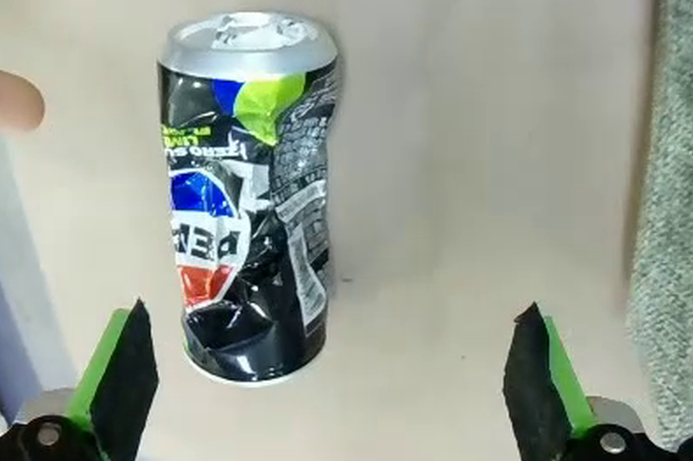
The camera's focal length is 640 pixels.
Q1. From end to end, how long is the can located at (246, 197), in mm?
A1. 118

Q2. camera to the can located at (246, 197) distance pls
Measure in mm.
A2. 180

